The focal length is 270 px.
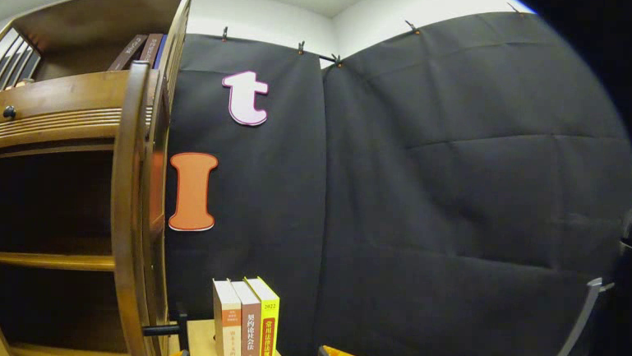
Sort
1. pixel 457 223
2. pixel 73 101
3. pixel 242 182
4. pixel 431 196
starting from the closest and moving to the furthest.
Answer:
pixel 73 101 → pixel 457 223 → pixel 431 196 → pixel 242 182

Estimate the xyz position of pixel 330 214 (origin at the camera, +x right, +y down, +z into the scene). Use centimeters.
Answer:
(6.8, 18.4, 117.2)

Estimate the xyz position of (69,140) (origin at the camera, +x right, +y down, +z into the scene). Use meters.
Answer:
(-0.377, -0.099, 0.283)

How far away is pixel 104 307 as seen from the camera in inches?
21.77

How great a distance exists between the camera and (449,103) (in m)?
0.81

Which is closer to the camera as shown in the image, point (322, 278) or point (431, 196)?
point (431, 196)

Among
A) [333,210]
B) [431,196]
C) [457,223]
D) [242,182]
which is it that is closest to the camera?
[457,223]

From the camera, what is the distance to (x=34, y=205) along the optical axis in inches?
18.38

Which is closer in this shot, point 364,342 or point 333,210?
point 364,342

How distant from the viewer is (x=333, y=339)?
96.4 cm

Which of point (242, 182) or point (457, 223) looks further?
point (242, 182)

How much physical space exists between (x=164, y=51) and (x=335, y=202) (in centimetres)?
94.5

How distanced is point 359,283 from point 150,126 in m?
0.94

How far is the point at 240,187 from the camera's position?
3.259 feet

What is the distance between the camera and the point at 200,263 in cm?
86.1

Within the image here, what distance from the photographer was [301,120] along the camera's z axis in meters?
1.20

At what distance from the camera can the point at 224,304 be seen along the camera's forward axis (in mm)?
440

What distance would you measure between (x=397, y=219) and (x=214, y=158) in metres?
0.72

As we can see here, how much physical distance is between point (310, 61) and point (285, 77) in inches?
9.63

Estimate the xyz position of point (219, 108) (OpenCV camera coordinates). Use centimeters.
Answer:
(-37.2, -33.5, 99.7)

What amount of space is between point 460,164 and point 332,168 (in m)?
0.63

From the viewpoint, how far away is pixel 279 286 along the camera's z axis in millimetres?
1002

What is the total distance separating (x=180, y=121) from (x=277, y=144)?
0.41m
